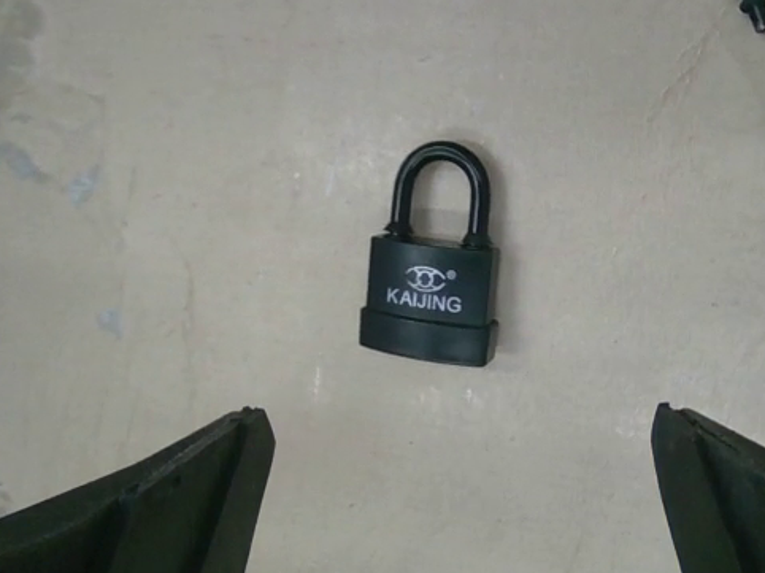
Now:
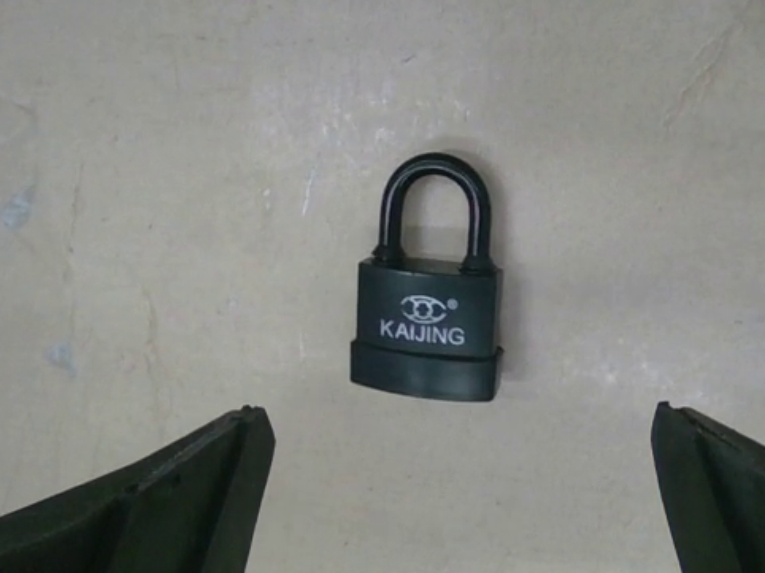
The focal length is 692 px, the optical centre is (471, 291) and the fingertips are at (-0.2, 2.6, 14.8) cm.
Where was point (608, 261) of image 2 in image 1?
[596, 244]
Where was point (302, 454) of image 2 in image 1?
[314, 419]
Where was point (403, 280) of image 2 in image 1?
[409, 252]
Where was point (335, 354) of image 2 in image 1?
[348, 323]
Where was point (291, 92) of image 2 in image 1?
[321, 87]
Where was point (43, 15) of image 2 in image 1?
[117, 17]
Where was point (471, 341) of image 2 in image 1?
[467, 309]
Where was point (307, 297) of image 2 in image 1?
[326, 271]
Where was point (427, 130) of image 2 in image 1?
[438, 123]
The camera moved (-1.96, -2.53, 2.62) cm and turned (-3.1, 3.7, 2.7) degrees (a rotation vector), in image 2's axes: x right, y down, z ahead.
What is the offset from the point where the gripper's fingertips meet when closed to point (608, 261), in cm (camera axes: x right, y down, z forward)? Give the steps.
Match in image 1: (596, 244)
Lens distortion: small
Without the rotation = (596, 244) rotated by (3.1, -3.7, -2.7) degrees = (548, 202)
Disparity in x = 548 - 608 = -60 px
Pixels from centre = 548 - 471 = 77 px
Depth = (focal length * move right - pixels from centre * move ahead) / disparity = (692 * (-1.96) - 77 * 2.62) / (-60) = (-1356.32 - 201.74) / (-60) = -1558.06 / (-60) = 26.0 cm
Right of the camera = (x - centre x) * depth / focal length = (608 - 471) * 26.0 / 692 = 5.1 cm
Down from the camera = (y - centre y) * depth / focal length = (261 - 291) * 26.0 / 692 = -1.1 cm
Offset = (right, down, depth) - fingertips = (5.1, -1.1, 26.0) - (-0.2, 2.6, 14.8) = (5.3, -3.7, 11.2) cm
Between the fingers? no
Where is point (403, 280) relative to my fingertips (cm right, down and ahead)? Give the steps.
Match in image 1: (409, 252)
Lens distortion: small
Without the rotation = (409, 252) rotated by (3.1, -3.7, -2.7) degrees = (361, 218)
Disparity in y = 218 - 280 = -62 px
Pixels from centre = 218 - 291 = -73 px
Depth = (focal length * move down - pixels from centre * move ahead) / disparity = (692 * (-2.53) - (-73) * 2.62) / (-62) = (-1750.76 - (-191.26)) / (-62) = -1559.5 / (-62) = 25.2 cm
Right of the camera = (x - centre x) * depth / focal length = (403 - 471) * 25.2 / 692 = -2.5 cm
Down from the camera = (y - centre y) * depth / focal length = (280 - 291) * 25.2 / 692 = -0.4 cm
Offset = (right, down, depth) - fingertips = (-2.5, -0.4, 25.2) - (-0.2, 2.6, 14.8) = (-2.3, -3.0, 10.4) cm
Between the fingers? no
